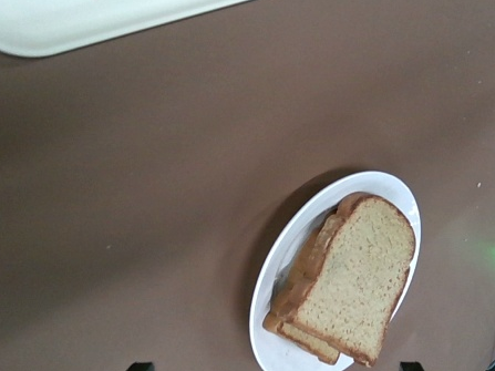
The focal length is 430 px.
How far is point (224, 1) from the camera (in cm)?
27.6
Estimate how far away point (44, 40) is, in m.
0.221
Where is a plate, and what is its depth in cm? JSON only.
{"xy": [290, 366], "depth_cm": 41.0}
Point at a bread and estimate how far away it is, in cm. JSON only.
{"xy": [341, 302], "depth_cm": 37.2}
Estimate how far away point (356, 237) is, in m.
0.376
